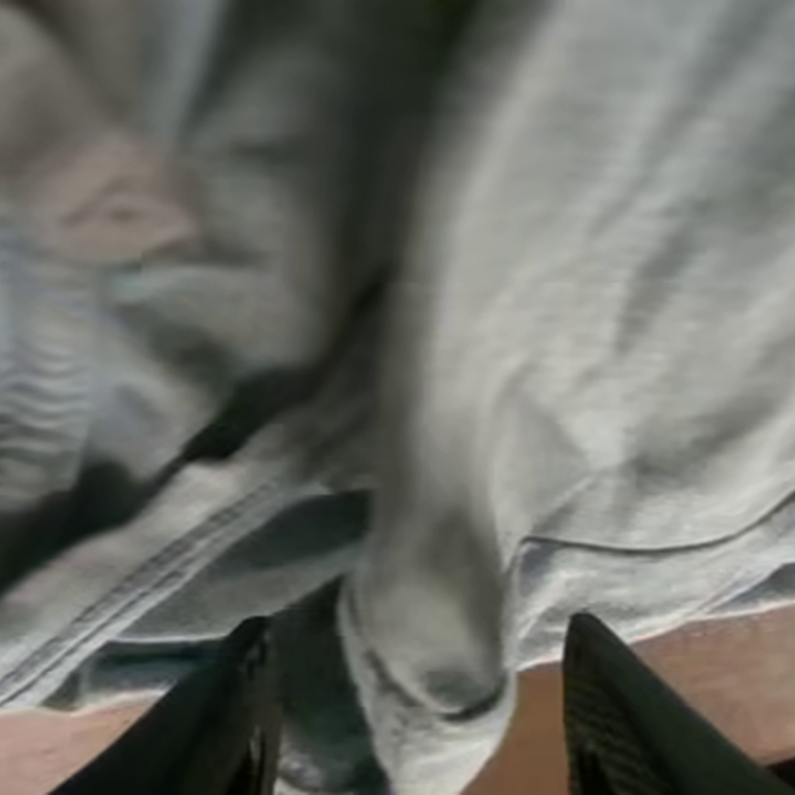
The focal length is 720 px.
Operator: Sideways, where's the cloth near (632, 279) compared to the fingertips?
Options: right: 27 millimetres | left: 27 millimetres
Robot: right: 27 millimetres
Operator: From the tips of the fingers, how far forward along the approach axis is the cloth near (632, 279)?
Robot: 17 millimetres
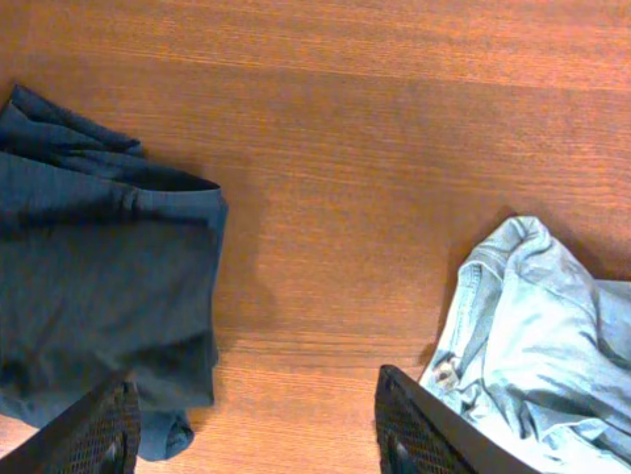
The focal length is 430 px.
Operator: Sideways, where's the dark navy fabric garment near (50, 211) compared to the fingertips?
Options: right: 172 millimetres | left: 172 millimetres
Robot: left: 172 millimetres
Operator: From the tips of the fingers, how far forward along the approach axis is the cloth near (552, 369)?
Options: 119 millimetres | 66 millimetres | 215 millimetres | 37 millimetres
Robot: 215 millimetres
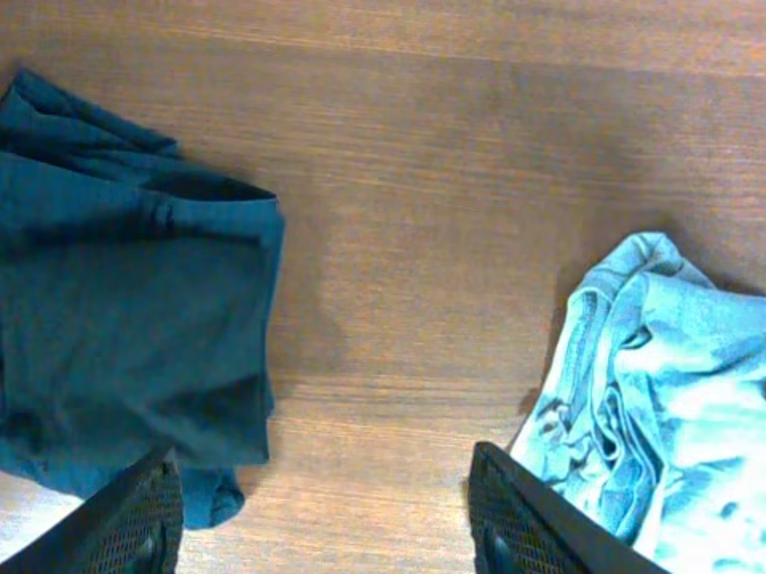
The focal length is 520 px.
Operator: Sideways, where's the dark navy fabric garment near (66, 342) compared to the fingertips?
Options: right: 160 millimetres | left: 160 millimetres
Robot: left: 160 millimetres
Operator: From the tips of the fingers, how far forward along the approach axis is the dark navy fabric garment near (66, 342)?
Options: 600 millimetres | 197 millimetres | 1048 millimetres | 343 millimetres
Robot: 197 millimetres
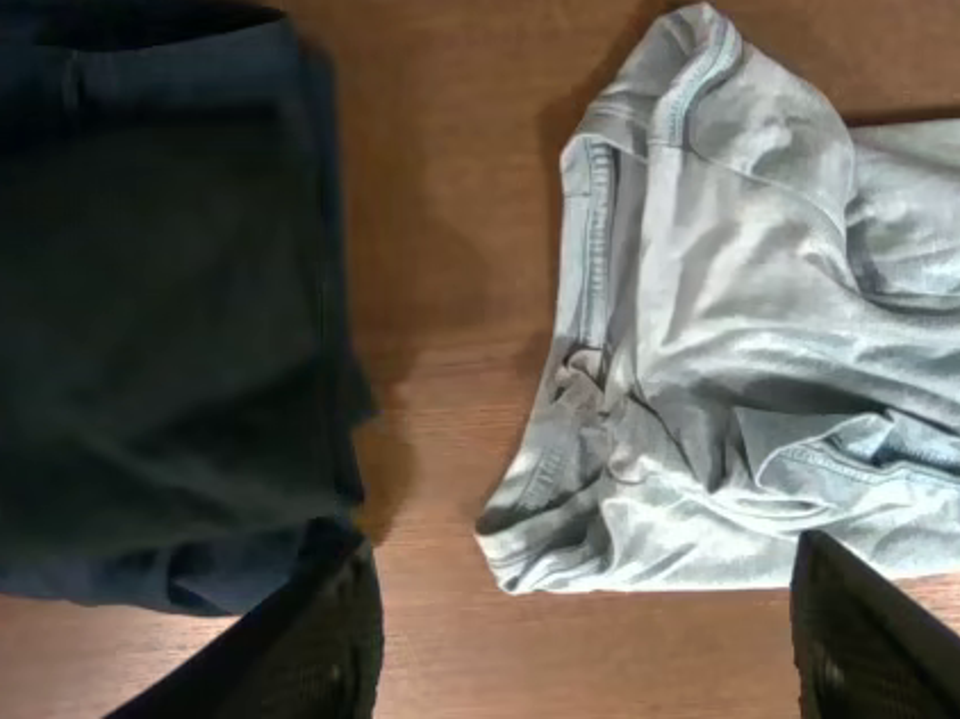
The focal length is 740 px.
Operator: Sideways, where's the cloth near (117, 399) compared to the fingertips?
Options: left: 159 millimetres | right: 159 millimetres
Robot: left: 159 millimetres
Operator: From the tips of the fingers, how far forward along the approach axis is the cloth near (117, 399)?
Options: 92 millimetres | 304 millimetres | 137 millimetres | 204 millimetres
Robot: 137 millimetres
